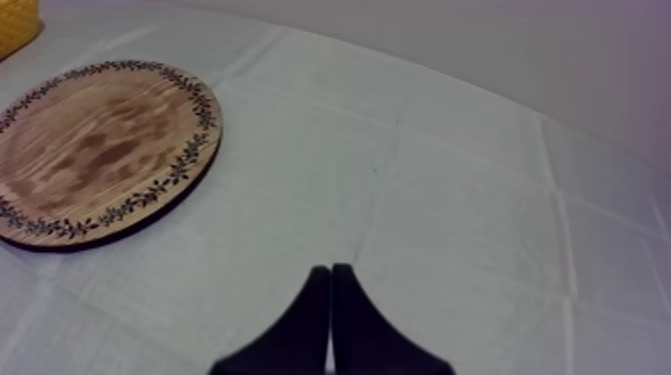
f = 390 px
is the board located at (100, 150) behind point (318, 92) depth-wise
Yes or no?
No.
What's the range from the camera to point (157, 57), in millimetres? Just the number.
466
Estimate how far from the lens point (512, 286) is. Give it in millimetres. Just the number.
334
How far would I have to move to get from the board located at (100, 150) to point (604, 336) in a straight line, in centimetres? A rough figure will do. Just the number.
54
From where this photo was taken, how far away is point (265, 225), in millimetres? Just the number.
321
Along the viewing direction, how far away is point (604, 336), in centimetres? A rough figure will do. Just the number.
31
